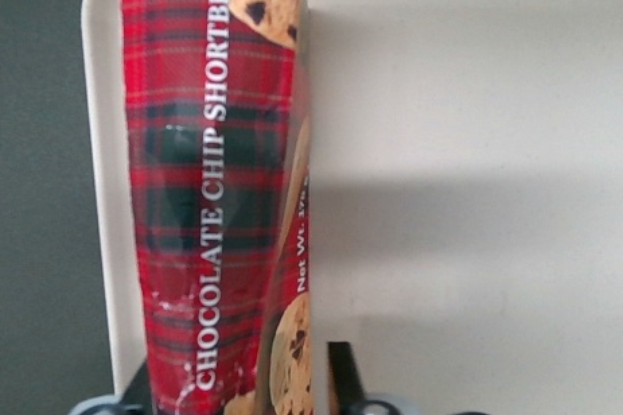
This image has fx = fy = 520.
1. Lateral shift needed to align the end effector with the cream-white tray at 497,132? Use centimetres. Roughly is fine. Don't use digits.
right nine centimetres
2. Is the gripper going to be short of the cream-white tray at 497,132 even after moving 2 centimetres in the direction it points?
yes
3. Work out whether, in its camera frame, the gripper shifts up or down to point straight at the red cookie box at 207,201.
up
